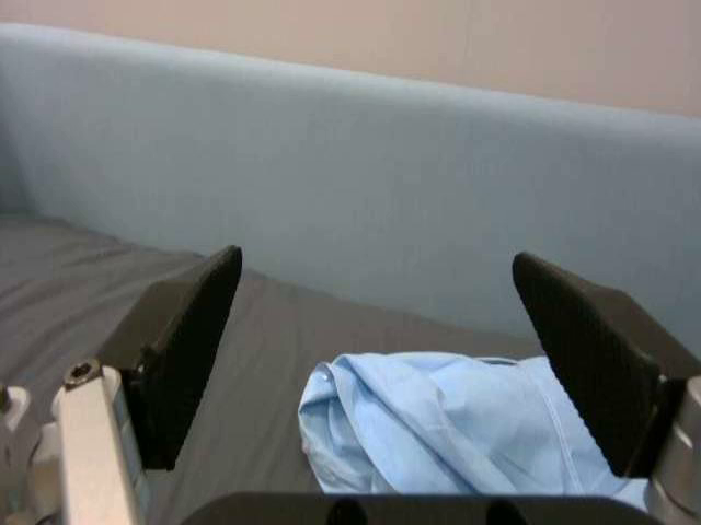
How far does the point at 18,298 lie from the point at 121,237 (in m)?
0.390

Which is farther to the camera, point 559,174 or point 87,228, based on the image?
point 87,228

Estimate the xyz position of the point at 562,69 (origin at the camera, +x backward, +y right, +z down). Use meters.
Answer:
(-0.771, 0.465, -0.315)

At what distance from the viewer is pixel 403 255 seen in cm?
78.9

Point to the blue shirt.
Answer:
(460, 421)

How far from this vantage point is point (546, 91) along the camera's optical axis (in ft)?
2.579

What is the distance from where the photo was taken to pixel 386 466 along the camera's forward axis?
363 millimetres

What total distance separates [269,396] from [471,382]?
25.8 centimetres

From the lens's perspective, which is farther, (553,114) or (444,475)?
(553,114)

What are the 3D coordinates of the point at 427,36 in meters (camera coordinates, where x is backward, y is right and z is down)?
(-0.809, 0.181, -0.386)

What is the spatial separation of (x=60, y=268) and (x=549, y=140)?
938 millimetres

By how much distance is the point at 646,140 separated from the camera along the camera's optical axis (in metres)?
0.663

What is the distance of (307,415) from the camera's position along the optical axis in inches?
16.35

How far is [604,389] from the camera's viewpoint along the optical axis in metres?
0.093

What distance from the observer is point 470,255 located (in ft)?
2.497

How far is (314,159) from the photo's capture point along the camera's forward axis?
78.5 centimetres

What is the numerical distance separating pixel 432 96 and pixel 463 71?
146mm

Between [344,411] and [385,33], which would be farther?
[385,33]
